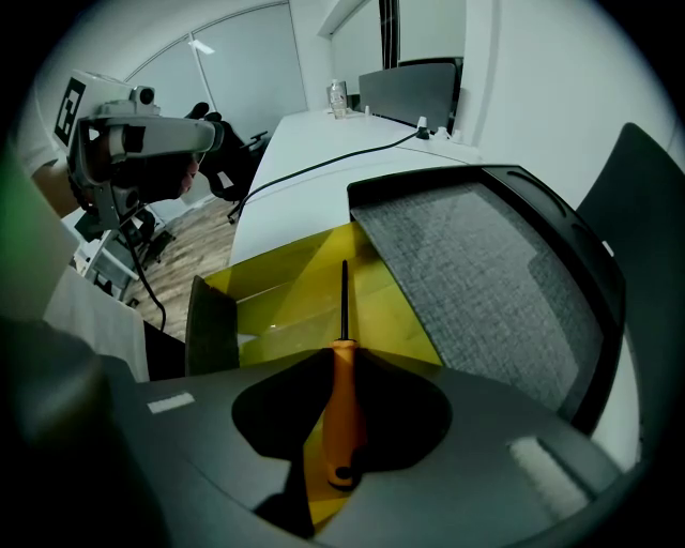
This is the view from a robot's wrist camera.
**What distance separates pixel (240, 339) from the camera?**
Close to 5.0 in.

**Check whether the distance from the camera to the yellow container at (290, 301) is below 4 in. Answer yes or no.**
No

